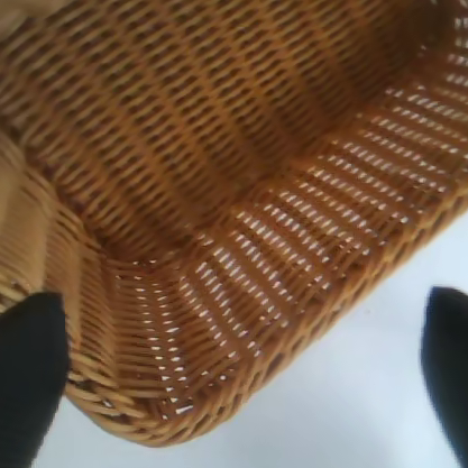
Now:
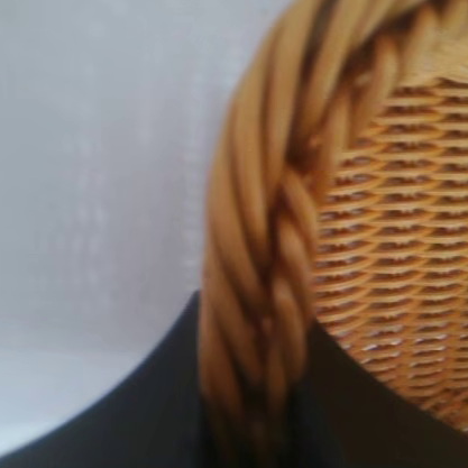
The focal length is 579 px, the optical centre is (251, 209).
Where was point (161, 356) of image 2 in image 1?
on the gripper
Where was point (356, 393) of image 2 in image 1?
on the gripper
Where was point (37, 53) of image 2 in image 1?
out of view
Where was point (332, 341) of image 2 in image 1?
on the gripper
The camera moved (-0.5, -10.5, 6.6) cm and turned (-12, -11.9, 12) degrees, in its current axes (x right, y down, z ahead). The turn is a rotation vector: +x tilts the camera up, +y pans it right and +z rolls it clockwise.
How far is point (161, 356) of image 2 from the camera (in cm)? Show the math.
Same point in image 1: it moves with the camera, so can't triangulate
Depth ≈ 9.0 cm
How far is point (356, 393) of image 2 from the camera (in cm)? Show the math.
Same point in image 1: it moves with the camera, so can't triangulate
Depth ≈ 7.8 cm
